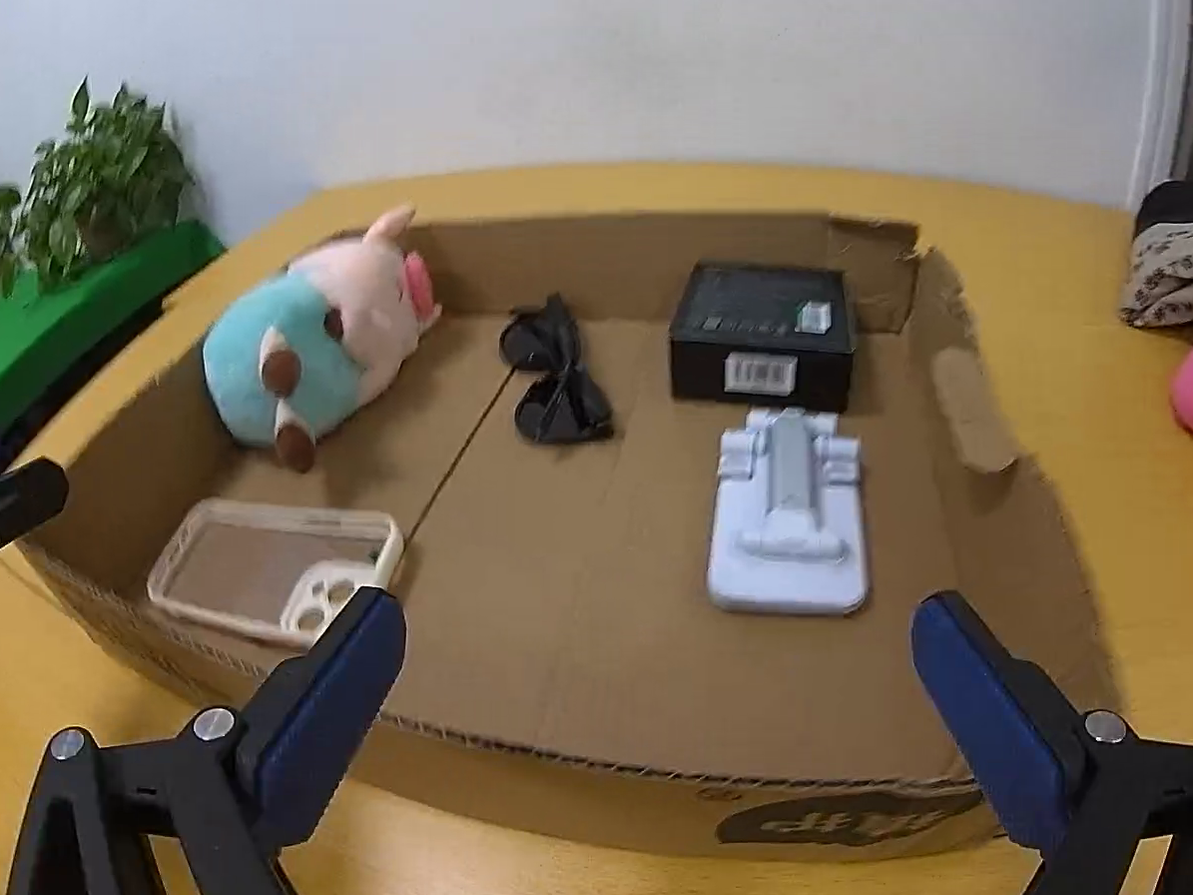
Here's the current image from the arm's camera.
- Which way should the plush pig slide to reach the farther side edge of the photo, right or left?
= right
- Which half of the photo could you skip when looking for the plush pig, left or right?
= right
